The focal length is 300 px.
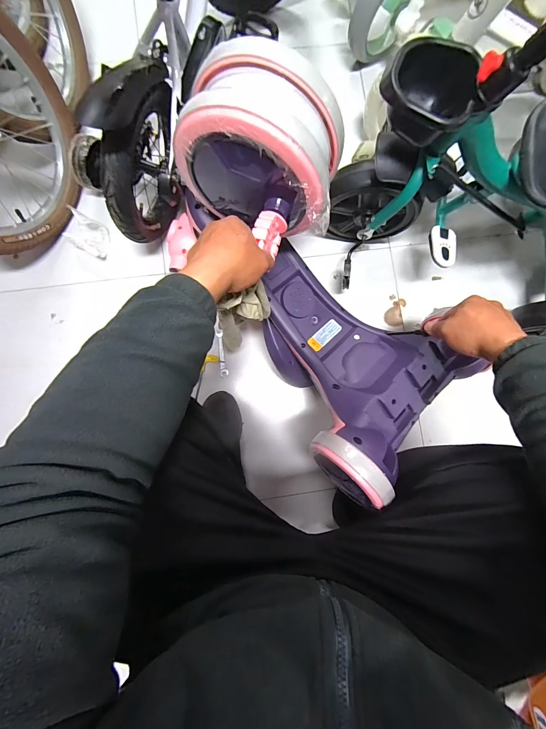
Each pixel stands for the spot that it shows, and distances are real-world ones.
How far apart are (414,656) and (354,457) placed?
0.251m

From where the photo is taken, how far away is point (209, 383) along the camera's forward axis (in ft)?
2.511

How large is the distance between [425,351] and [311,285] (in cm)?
25.2

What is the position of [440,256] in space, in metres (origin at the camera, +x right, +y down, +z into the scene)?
(0.362, -0.234, 0.648)

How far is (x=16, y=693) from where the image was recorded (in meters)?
0.140

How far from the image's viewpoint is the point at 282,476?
74.9cm

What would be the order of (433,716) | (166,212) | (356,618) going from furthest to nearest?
1. (166,212)
2. (356,618)
3. (433,716)

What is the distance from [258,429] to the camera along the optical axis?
0.751 meters

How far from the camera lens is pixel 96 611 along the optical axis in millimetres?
175

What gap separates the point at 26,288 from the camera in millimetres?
749

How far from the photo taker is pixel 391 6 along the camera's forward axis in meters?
0.664

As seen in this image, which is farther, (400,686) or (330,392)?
(330,392)

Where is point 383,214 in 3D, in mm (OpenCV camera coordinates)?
(225, -306, 610)

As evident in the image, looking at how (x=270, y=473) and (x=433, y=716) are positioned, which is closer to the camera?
(x=433, y=716)

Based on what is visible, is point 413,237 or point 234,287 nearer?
point 234,287

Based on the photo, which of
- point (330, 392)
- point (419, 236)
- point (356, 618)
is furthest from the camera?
point (419, 236)

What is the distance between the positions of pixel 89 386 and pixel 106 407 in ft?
0.065

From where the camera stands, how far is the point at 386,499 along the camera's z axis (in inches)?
17.26

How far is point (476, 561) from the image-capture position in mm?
354

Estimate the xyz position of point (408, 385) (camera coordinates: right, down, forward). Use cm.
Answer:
(24.0, 3.8, 53.2)

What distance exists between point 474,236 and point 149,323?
90.0 centimetres

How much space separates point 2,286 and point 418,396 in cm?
97.3

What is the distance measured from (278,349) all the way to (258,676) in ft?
1.626
